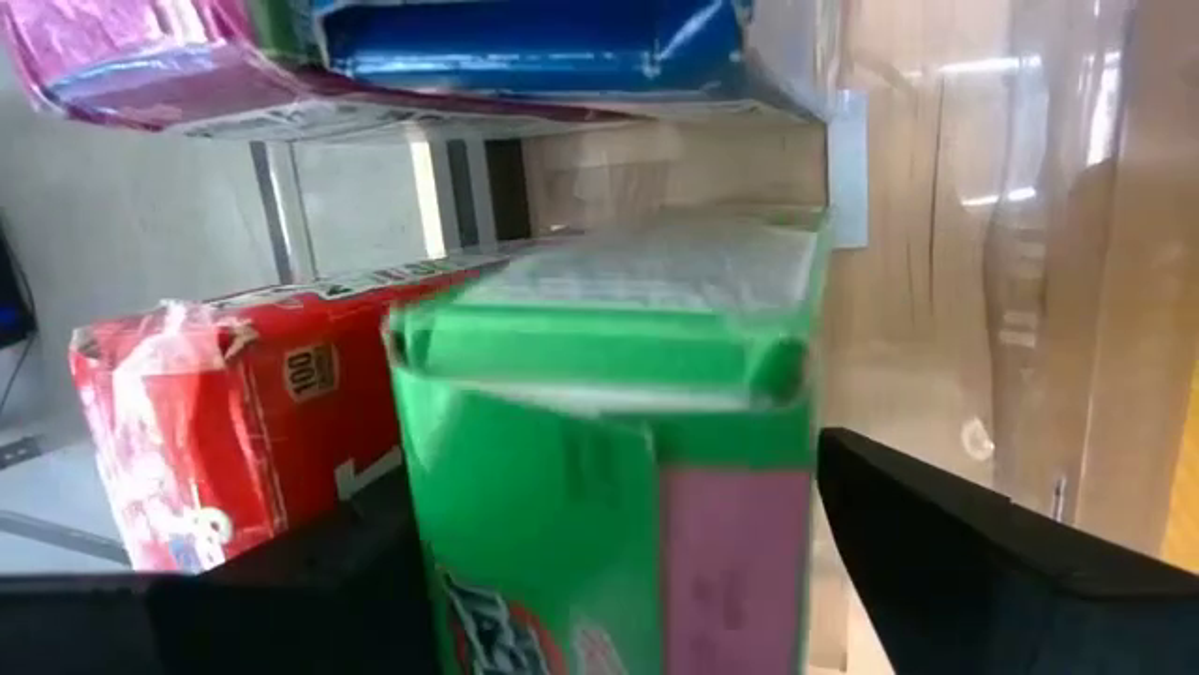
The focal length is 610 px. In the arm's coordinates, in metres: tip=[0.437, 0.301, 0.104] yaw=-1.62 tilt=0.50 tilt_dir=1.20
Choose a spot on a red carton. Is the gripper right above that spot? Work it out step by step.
Red carton: at (207, 432)
Going straight down, the gripper lands at: (660, 448)
Error right in the picture ~ -0.031 m
Error up in the picture ~ 0.018 m
Picture right, in the arm's axes = (cos(yaw), sin(yaw)) = (cos(-1.62), sin(-1.62)) = (-0.049, -0.999)
Picture up, in the arm's axes = (-sin(yaw), cos(yaw)) = (0.999, -0.049)
Move = error right * picture right + error up * picture up = -0.031 * (-0.049, -0.999) + 0.018 * (0.999, -0.049) = (0.020, 0.030) m
Target = tip + move = (0.437, 0.301) + (0.020, 0.030) = (0.457, 0.331) m
Length of the move = sqrt(0.020**2 + 0.030**2) = 0.036 m
Lined up (within 0.02 m)? 0.036 >= 0.02, so no
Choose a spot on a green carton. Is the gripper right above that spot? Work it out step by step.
Green carton: at (619, 467)
Going straight down, the gripper lands at: (660, 448)
Error right in the picture ~ 0.016 m (measured parallel to the ground, though from here the point appears left of the landing spot)
Error up in the picture ~ 0.019 m (measured parallel to the ground, though from here the point appears below the landing spot)
Picture right, in the arm's axes = (cos(yaw), sin(yaw)) = (cos(-1.62), sin(-1.62)) = (-0.049, -0.999)
Picture up, in the arm's axes = (-sin(yaw), cos(yaw)) = (0.999, -0.049)
Move = error right * picture right + error up * picture up = 0.016 * (-0.049, -0.999) + 0.019 * (0.999, -0.049) = (0.018, -0.017) m
Target = tip + move = (0.437, 0.301) + (0.018, -0.017) = (0.455, 0.284) m
Length of the move = sqrt(0.018**2 + (-0.017)**2) = 0.025 m
Lined up (within 0.02 m)? 0.025 >= 0.02, so no
